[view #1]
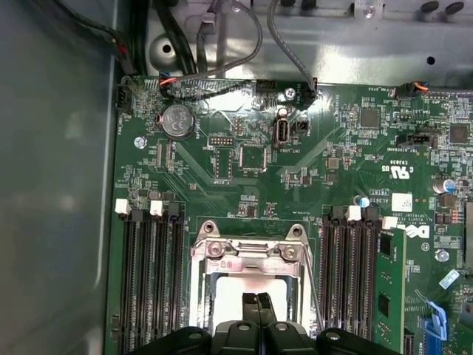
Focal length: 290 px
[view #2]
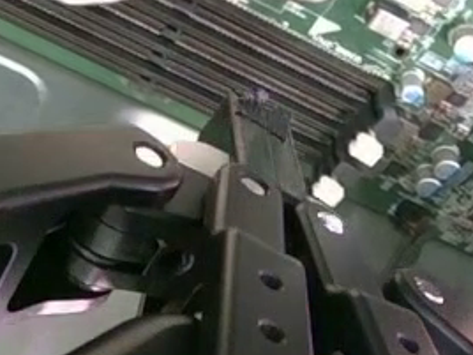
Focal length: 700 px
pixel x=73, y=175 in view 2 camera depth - 10 cm.
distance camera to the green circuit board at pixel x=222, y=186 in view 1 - 19 cm.
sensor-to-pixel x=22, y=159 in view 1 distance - 11 cm.
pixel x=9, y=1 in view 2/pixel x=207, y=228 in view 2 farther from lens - Pixel x=9, y=1 in view 2.
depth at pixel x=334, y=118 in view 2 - 22 cm.
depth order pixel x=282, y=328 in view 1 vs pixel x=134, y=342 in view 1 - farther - Pixel x=134, y=342 in view 1.
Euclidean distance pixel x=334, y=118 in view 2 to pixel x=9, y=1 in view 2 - 10 cm.
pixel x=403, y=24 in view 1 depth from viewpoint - 20 cm.
